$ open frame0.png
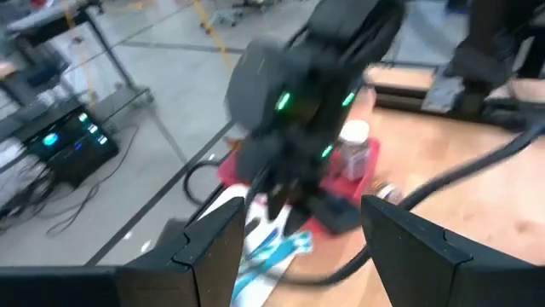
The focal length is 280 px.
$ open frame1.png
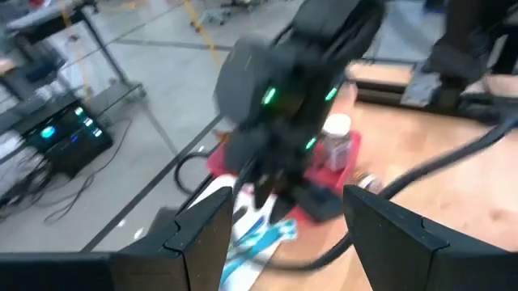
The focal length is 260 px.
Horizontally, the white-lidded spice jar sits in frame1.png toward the right.
